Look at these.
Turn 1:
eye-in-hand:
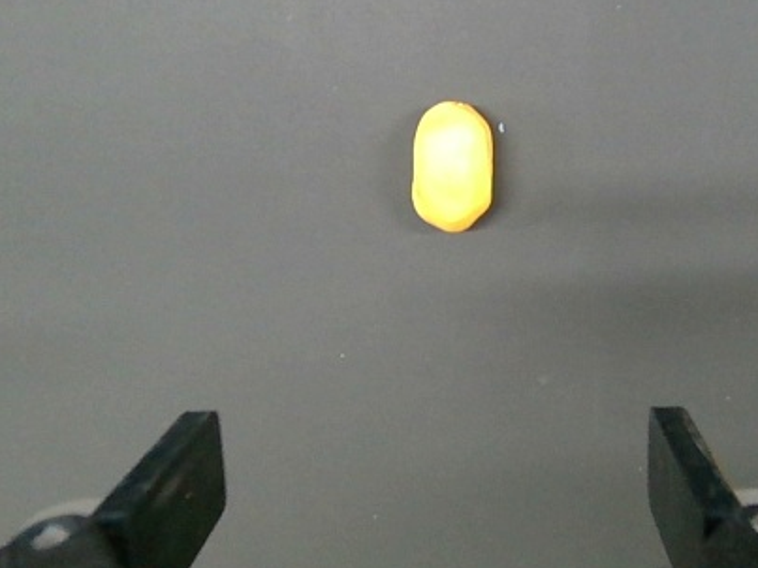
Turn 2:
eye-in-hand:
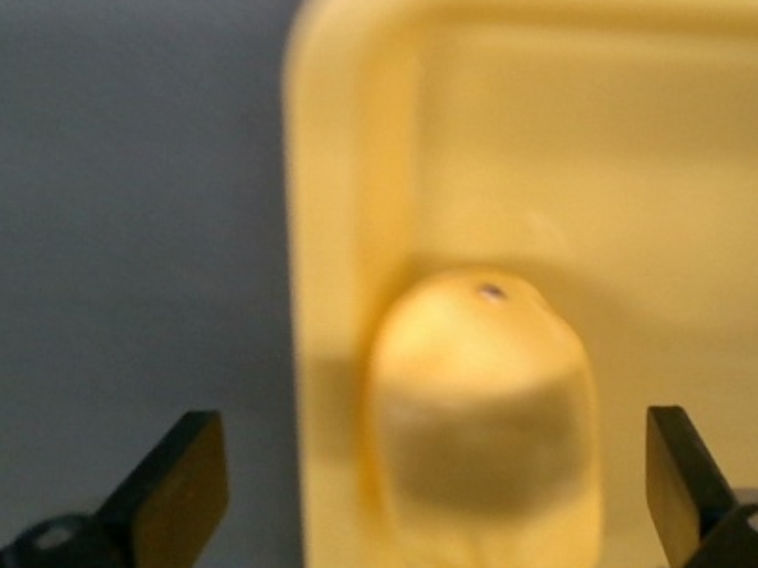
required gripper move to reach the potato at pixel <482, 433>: Right: 10 mm / up: 7 mm / back: 3 mm
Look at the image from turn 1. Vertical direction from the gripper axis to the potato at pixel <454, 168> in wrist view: Up
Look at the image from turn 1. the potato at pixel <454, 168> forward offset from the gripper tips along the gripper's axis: 333 mm
